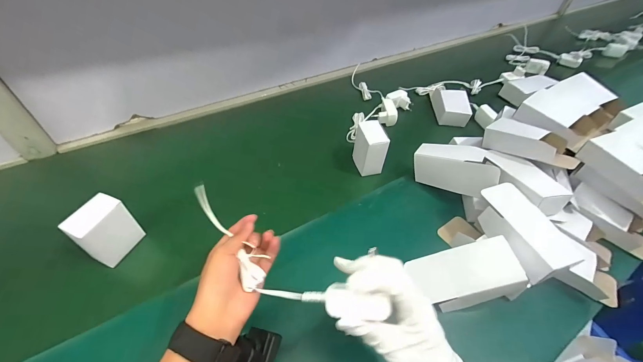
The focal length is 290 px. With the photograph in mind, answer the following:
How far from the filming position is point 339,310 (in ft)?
0.851

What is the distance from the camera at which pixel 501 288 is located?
0.378m

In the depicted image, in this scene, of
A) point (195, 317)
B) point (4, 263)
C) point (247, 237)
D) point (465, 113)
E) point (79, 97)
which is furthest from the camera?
point (465, 113)

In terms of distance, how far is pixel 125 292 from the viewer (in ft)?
2.079

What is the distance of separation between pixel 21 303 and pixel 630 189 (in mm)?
1036

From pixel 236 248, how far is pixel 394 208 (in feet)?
1.039

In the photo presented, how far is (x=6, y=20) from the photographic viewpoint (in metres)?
0.441

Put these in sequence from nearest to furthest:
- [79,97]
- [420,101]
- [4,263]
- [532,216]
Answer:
[532,216]
[4,263]
[79,97]
[420,101]

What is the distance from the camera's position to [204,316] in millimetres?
266

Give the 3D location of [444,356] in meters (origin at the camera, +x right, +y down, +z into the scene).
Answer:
(0.109, 0.156, 0.253)

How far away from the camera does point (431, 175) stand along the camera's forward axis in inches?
21.23

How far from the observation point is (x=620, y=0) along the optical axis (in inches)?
60.56

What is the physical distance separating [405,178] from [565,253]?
27.0cm

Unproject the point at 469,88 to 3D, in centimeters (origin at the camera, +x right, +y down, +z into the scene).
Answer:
(43.0, -26.8, 83.0)

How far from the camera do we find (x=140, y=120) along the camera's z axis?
0.646 metres

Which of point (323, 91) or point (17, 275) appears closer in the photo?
point (17, 275)

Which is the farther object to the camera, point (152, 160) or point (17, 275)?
point (152, 160)

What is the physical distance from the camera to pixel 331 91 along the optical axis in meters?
0.795

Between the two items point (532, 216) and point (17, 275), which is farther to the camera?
point (17, 275)

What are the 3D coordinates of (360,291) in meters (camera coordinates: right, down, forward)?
(0.034, 0.096, 0.247)

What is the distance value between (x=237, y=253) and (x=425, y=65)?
1.067 meters

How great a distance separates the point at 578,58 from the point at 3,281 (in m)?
1.620

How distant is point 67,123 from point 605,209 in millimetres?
1017
